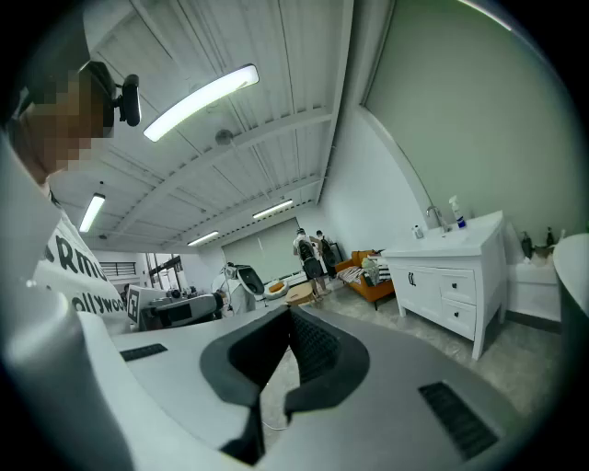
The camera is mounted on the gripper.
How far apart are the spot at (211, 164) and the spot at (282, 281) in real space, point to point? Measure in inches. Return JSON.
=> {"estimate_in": 157.8}
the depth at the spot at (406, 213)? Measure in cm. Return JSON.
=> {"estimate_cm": 132.9}
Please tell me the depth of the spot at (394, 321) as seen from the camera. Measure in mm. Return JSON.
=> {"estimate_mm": 1198}
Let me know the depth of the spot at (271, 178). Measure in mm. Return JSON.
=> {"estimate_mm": 2970}
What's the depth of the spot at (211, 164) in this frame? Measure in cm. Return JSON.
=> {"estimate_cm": 167.2}
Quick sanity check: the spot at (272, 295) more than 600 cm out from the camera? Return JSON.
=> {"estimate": false}
